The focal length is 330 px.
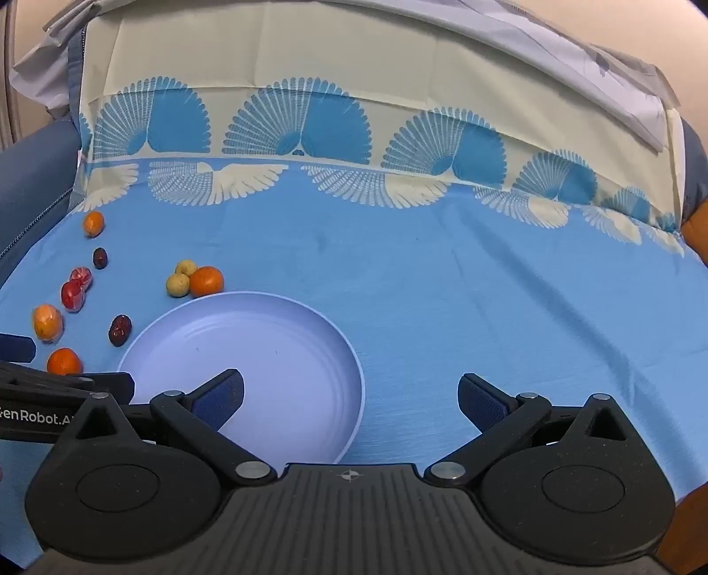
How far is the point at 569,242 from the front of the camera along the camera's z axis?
20.47 inches

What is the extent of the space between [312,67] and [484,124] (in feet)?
1.188

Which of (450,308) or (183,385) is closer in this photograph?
(183,385)

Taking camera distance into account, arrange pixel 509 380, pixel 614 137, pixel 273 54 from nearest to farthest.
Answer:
pixel 509 380 < pixel 273 54 < pixel 614 137

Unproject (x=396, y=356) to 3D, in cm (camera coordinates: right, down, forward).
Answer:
(4.1, 5.5, 30.0)

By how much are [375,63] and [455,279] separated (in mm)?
435

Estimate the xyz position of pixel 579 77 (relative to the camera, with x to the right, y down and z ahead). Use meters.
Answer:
(0.520, -0.502, 0.496)

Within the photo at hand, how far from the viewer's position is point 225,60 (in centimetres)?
46.3

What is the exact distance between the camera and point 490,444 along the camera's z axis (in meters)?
0.066

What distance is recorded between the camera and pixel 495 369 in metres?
0.294

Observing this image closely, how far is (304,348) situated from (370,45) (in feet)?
1.818

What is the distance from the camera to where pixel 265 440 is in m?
0.222

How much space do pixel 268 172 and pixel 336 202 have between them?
15.5 centimetres

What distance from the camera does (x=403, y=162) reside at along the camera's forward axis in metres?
0.615

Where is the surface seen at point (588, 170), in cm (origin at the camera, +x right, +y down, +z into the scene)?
(59.3, -31.7, 63.0)

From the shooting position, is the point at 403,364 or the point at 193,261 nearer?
the point at 403,364

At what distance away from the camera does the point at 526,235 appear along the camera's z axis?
20.04 inches

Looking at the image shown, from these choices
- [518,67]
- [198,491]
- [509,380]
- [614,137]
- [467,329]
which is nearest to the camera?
[198,491]

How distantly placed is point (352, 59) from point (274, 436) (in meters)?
0.609

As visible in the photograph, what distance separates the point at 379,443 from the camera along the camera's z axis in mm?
232

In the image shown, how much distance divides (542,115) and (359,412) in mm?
729

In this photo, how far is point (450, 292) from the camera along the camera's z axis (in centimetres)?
37.8

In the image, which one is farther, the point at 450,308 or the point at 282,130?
the point at 282,130
